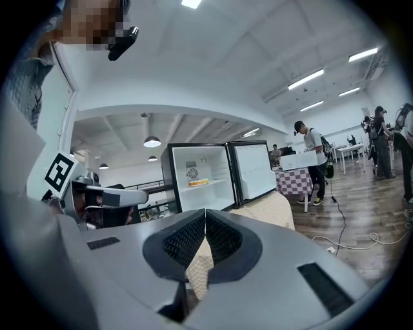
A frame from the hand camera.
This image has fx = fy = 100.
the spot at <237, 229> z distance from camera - 6 centimeters
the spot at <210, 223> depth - 10 centimeters
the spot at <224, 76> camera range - 223 centimeters
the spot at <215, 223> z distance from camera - 9 centimeters
